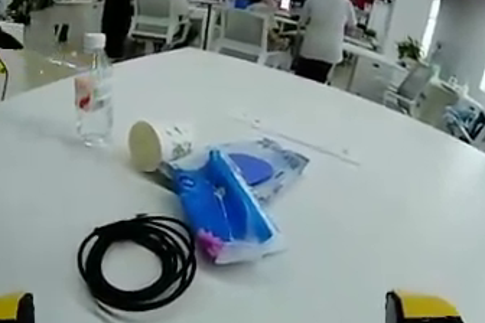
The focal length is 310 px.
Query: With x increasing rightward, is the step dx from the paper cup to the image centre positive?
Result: yes
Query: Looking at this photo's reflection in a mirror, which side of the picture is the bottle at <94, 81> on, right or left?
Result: right
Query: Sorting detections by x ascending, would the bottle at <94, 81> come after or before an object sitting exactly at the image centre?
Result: before
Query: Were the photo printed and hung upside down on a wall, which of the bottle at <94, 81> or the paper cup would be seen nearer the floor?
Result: the bottle
